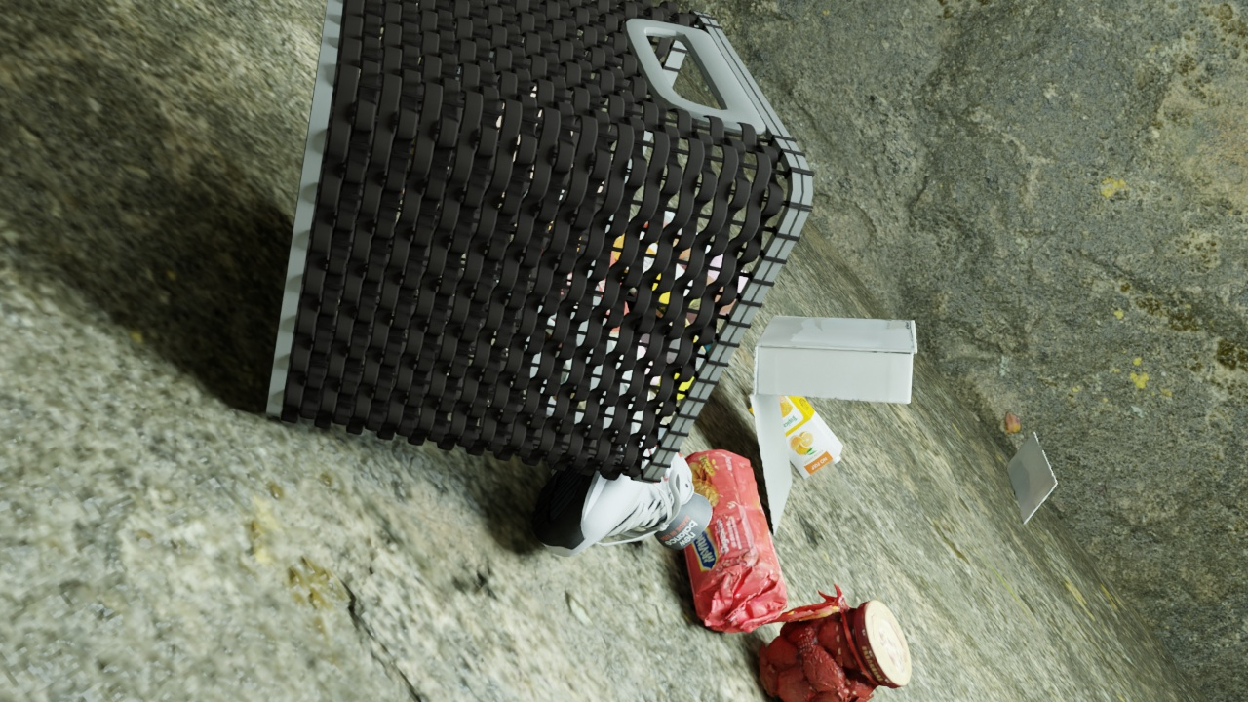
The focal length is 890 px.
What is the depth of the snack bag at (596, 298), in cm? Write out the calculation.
Opposite edges: (631, 203), (565, 382)
True size across the line of sight ≈ 18.1 cm
Size in the image = sqrt((631 - 565)^2 + (382 - 203)^2) = 191 px
Depth = focal length * true size / size in the image = 890 * 18.1 / 191 = 84.3 cm
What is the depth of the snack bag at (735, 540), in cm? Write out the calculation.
Opposite edges: (711, 450), (748, 632)
True size across the line of sight ≈ 16.2 cm
Size in the image = sqrt((748 - 711)^2 + (632 - 450)^2) = 186 px
Depth = focal length * true size / size in the image = 890 * 16.2 / 186 = 77.5 cm
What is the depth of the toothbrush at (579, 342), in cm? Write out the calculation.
Opposite edges: (602, 279), (563, 383)
True size across the line of sight ≈ 9.5 cm
Size in the image = sqrt((602 - 563)^2 + (383 - 279)^2) = 111 px
Depth = focal length * true size / size in the image = 890 * 9.5 / 111 = 76.2 cm
